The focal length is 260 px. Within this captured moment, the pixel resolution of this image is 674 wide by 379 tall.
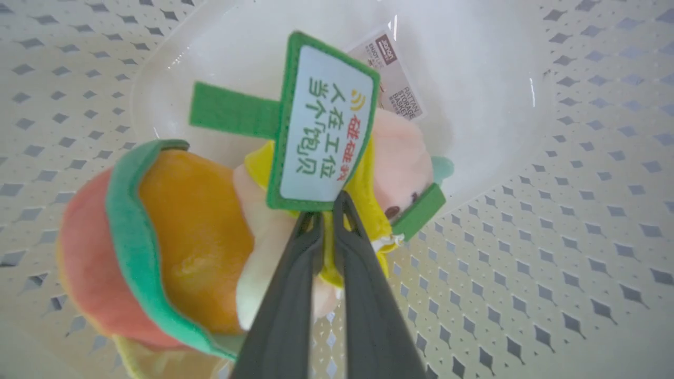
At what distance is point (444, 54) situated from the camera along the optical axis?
0.15m

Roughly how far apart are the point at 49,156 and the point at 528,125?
25.9 cm

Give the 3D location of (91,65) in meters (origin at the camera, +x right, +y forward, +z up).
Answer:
(-0.128, 0.129, 0.062)

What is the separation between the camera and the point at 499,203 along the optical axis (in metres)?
0.17

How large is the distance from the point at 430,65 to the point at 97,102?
0.19m

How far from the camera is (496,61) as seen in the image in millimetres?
153

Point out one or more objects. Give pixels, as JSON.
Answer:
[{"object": "plush toy", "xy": [195, 231]}, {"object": "green-white tag", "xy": [324, 127]}, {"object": "basket", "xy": [579, 210]}]

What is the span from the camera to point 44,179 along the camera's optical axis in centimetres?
10.7

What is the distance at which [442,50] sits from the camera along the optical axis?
0.15 m

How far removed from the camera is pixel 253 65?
0.16 m

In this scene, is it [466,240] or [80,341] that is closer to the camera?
[80,341]

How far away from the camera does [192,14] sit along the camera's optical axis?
0.498 ft

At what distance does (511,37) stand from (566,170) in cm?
8.3

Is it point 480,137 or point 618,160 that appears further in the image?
point 480,137

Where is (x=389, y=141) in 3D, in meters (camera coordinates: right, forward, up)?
(0.023, 0.109, 0.018)

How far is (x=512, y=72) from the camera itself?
153 mm
